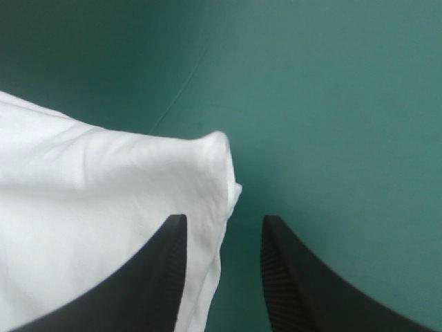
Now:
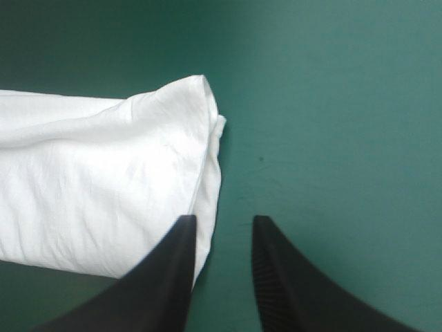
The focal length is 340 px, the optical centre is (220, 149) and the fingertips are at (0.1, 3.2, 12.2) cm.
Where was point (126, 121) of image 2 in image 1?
[74, 184]
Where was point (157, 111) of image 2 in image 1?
[134, 181]
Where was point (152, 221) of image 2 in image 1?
out of view
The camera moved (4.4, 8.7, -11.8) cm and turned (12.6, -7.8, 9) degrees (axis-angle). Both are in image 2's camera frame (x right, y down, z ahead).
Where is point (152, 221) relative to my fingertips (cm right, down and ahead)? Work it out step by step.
Same point in image 1: out of view, so can't triangulate
Depth ~ 27.7 cm
Right of the camera ~ -5.4 cm
Down from the camera ~ 5.8 cm
Offset = (right, down, depth) - fingertips = (-5.4, 5.8, 27.7) - (0.1, 3.2, 12.2) = (-5.5, 2.6, 15.5) cm
Would closing now pinch that exact spot? no
